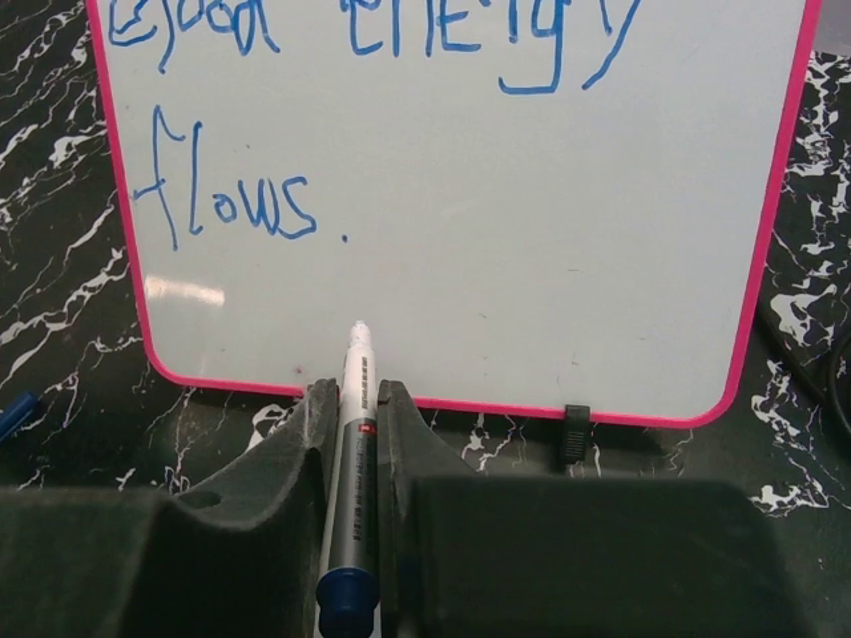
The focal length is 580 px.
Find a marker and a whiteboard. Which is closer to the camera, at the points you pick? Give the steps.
Marker: pixel (347, 585), depth ≈ 8.8 cm
Whiteboard: pixel (476, 173), depth ≈ 29.0 cm
Compare the depths: 8.8 < 29.0
Closer: marker
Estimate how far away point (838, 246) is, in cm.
40.6
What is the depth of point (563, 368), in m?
0.32
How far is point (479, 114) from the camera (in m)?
0.28
